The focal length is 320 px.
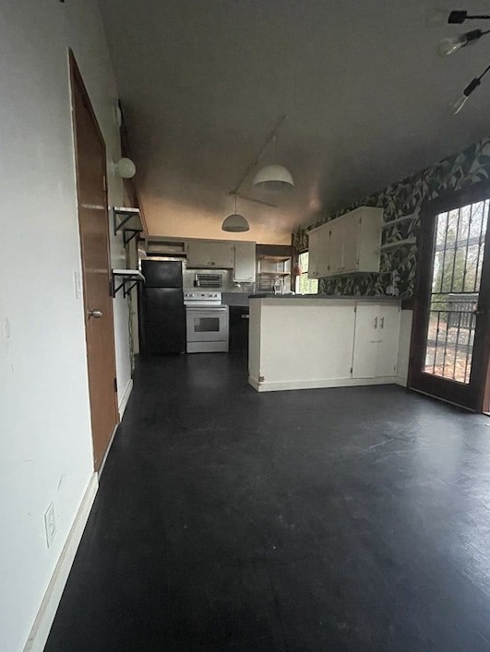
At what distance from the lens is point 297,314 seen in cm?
339

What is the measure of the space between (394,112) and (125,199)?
265cm

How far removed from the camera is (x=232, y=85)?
245 centimetres

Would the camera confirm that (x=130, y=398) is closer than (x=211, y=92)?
No

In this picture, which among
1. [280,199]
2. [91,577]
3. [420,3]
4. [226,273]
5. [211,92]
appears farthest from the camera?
[226,273]

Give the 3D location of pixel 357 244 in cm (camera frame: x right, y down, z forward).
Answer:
(147, -104, 424)

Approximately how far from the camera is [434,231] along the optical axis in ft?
11.4

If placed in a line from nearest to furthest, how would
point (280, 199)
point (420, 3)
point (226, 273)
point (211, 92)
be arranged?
1. point (420, 3)
2. point (211, 92)
3. point (280, 199)
4. point (226, 273)

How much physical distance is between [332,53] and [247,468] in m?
2.61

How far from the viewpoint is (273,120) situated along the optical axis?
113 inches

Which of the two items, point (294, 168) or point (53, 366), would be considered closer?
point (53, 366)

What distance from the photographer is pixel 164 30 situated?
6.55ft

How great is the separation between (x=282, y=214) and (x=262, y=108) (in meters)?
2.93

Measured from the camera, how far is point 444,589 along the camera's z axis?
1020mm

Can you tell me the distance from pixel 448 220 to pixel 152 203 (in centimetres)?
415

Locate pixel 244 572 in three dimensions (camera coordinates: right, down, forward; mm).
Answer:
(-4, 874, 1068)

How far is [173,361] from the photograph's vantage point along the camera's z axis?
16.1ft

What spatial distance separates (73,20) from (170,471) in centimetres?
215

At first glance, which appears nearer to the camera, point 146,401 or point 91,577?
point 91,577

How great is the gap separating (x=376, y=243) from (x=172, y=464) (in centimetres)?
375

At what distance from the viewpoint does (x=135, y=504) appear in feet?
4.70

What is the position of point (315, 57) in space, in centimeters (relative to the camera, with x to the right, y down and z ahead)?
(45, -172, 217)

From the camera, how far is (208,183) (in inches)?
174
